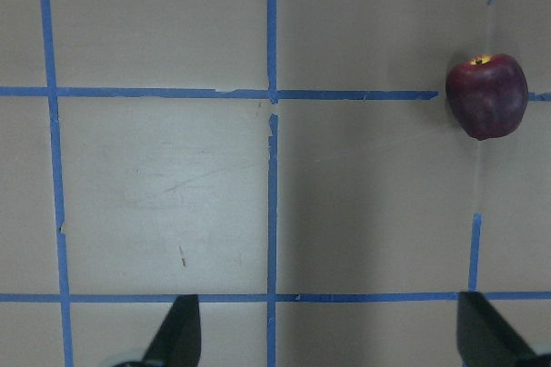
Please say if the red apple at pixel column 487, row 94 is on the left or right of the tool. Right.
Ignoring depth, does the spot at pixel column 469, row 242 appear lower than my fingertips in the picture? No.
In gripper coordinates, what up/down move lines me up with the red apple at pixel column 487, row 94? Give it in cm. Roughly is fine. Up: 8 centimetres.
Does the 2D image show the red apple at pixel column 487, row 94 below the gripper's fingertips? No.
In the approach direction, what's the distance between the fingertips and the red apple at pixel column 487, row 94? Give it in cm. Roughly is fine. Approximately 26 centimetres.
